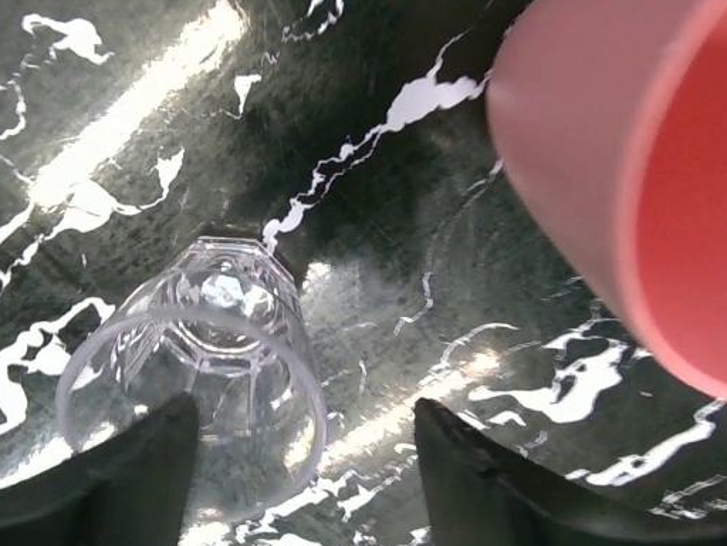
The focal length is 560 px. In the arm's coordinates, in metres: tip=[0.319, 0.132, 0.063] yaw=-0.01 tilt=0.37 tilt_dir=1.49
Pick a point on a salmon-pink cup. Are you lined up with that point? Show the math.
Salmon-pink cup: at (628, 94)
Going straight down, the gripper lands at: (306, 315)
Gap right in the image ≈ 0.039 m
Gap up in the image ≈ 0.081 m
Image right, in the arm's axes = (cos(yaw), sin(yaw)) = (cos(-0.01), sin(-0.01)) = (1.000, -0.010)
Image up, in the arm's axes = (-sin(yaw), cos(yaw)) = (0.010, 1.000)
Move = gap right × image right + gap up × image up = 0.039 × (1.000, -0.010) + 0.081 × (0.010, 1.000) = (0.040, 0.081) m
Goal = tip + move = (0.319, 0.132) + (0.040, 0.081) = (0.359, 0.213) m
Length of the move = √(0.040² + 0.081²) = 0.090 m
Lined up (within 0.02 m)? 0.090 ≥ 0.02, so no
